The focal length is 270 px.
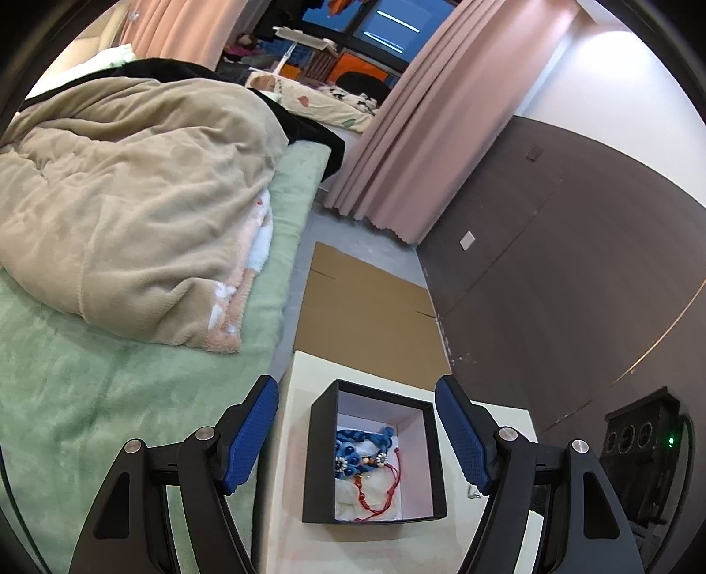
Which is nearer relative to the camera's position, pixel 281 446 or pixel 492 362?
pixel 281 446

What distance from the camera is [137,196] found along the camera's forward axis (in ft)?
0.706

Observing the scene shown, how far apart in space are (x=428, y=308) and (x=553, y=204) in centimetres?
82.4

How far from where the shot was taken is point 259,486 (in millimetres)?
188

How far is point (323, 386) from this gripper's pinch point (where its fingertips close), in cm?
15.2

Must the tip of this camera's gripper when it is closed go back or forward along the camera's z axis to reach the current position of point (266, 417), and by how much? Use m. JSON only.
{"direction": "back", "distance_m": 0.035}

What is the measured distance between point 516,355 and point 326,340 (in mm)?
686

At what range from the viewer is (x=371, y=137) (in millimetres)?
1238

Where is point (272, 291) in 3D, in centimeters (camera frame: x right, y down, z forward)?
(-10.8, -2.0, 34.5)

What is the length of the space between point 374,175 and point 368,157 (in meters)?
0.124

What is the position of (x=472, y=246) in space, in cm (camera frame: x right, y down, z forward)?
(60.3, -31.3, 128.4)

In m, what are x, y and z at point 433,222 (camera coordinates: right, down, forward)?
(0.503, -0.546, 1.645)

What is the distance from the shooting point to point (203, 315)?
0.741ft

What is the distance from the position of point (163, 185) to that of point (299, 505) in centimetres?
37.7

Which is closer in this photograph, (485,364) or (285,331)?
(285,331)

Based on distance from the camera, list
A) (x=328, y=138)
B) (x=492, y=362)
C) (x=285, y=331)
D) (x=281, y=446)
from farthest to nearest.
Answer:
(x=328, y=138), (x=492, y=362), (x=285, y=331), (x=281, y=446)

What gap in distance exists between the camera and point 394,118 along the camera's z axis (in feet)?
3.827

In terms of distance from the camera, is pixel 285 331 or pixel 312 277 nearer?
pixel 285 331

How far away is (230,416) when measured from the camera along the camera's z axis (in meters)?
0.081

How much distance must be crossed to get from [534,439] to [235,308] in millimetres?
520

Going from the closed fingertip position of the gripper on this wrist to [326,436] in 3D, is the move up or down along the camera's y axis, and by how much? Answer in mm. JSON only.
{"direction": "down", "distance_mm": 63}

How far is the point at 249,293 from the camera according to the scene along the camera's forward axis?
0.313 metres

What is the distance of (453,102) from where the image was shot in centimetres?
108.5

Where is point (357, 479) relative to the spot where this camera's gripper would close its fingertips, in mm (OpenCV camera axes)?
(2, 120, 79)

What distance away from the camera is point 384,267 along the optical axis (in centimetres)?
147.3

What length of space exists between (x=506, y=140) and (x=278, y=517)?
182.2 centimetres

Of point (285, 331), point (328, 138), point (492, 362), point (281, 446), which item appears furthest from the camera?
point (328, 138)
